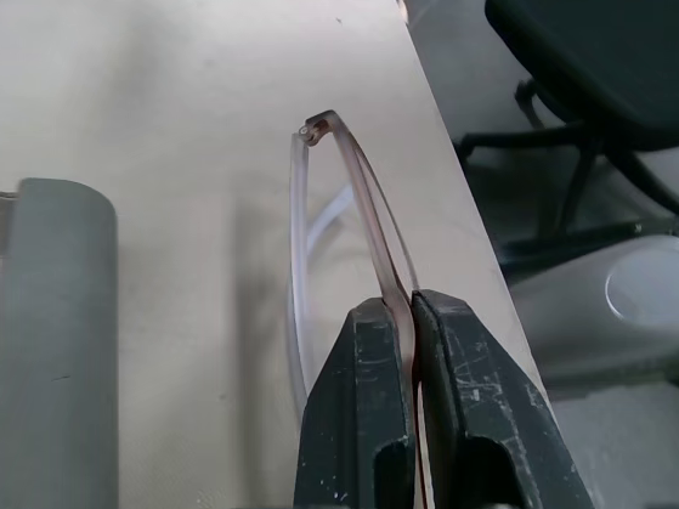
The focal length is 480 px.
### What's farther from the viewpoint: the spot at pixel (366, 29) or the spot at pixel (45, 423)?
The spot at pixel (366, 29)

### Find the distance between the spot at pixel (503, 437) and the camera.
59 mm

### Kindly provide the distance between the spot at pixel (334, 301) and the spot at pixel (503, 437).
79 mm

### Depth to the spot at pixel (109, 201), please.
151 mm

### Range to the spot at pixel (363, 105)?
181 mm

